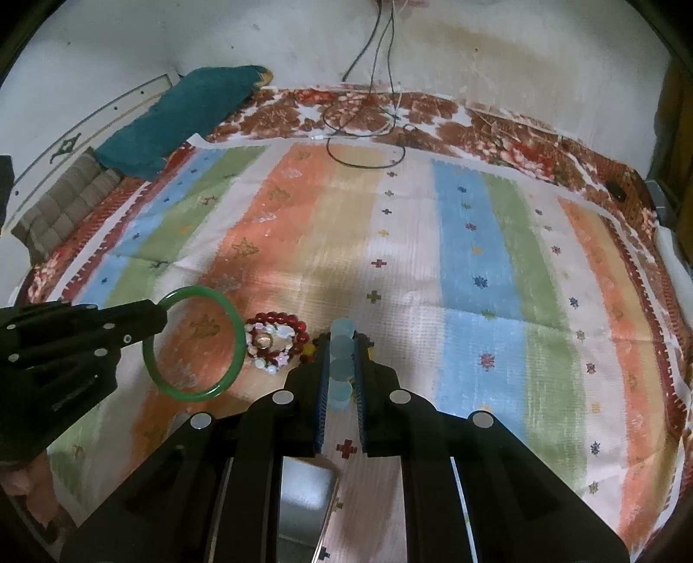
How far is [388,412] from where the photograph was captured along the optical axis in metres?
0.075

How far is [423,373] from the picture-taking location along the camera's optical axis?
0.842ft

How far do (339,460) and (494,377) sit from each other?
0.186m

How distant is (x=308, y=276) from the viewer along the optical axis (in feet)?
1.088

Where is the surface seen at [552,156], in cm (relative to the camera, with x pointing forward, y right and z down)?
(55.2, 61.9, -38.0)

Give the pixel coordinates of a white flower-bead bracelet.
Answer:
(277, 361)

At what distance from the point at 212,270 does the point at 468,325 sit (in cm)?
33.8

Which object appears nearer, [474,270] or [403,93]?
[474,270]

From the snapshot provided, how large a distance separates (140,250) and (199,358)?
0.268 m

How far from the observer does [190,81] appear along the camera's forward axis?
0.629 meters

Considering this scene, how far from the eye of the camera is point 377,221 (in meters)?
0.394

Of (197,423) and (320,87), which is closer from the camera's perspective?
(197,423)

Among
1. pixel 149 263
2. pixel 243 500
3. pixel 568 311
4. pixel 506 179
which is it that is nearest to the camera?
pixel 243 500

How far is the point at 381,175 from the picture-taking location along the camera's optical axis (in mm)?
474

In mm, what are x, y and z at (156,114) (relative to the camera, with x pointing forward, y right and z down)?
(532, -579, -518)

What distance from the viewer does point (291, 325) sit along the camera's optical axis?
296 mm

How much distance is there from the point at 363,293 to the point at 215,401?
0.208 m

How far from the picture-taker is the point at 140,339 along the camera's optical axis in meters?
0.112
